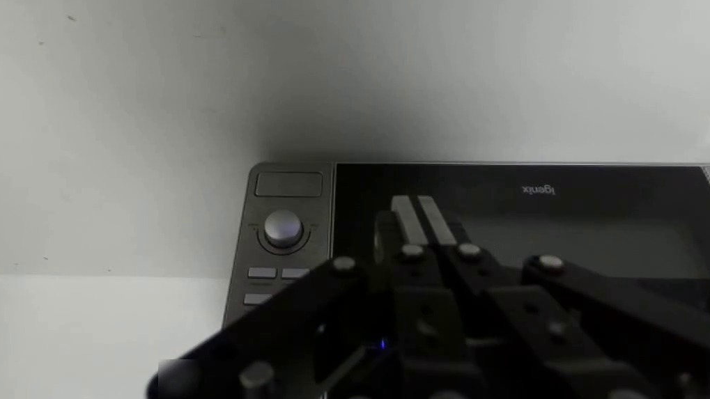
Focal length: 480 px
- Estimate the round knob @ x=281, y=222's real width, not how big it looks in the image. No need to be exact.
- 31 millimeters
